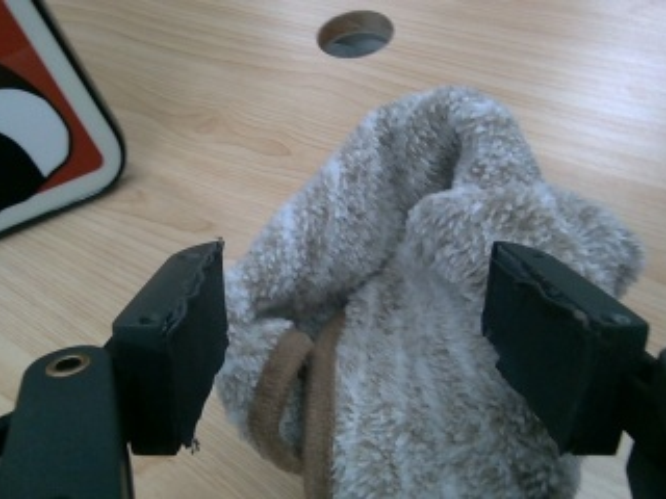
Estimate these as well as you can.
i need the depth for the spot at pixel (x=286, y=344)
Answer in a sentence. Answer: The camera is separated from the spot at pixel (x=286, y=344) by 119 mm.
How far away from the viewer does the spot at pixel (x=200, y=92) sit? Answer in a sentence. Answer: The spot at pixel (x=200, y=92) appears at a camera distance of 282 mm.
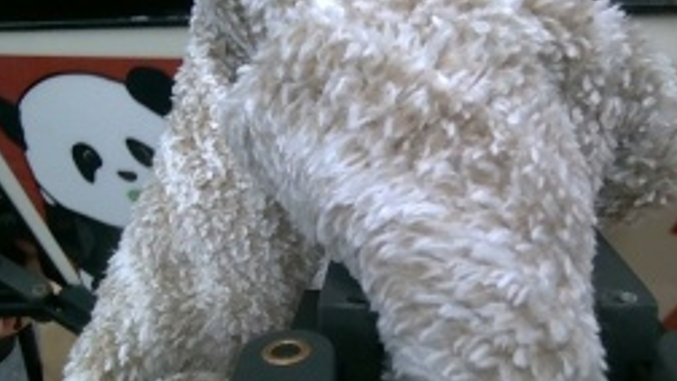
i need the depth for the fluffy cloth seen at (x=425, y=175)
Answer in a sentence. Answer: The camera is separated from the fluffy cloth seen at (x=425, y=175) by 76 mm.
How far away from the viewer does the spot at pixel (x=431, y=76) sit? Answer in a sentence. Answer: The spot at pixel (x=431, y=76) appears at a camera distance of 78 mm.
